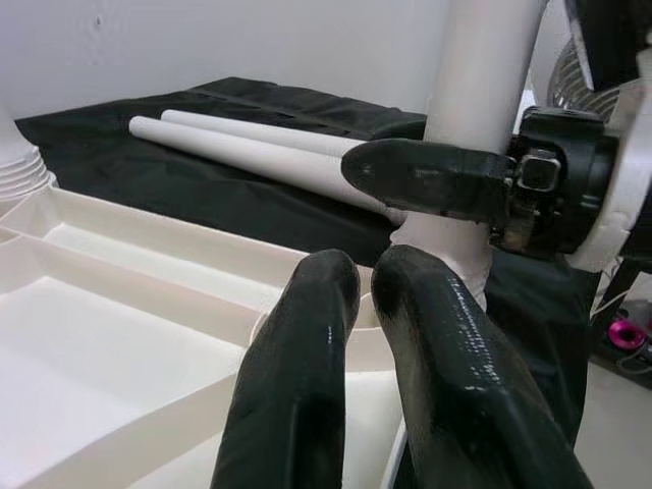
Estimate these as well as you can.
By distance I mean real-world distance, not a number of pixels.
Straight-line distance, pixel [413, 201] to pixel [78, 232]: twenty-six centimetres.
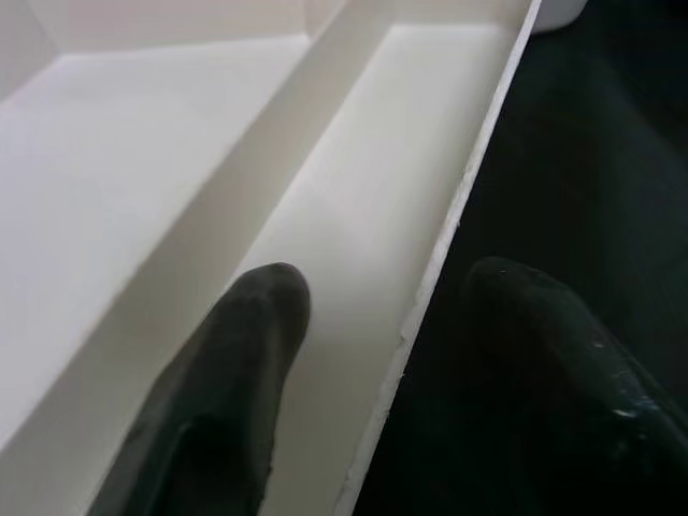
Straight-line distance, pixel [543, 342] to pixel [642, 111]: thirteen centimetres.
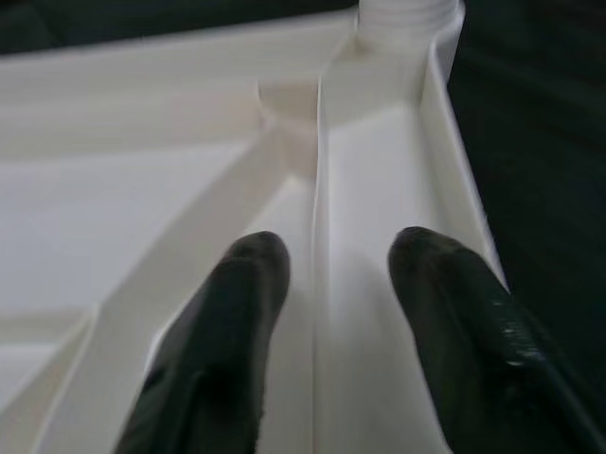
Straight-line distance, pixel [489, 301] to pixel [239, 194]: eleven centimetres.
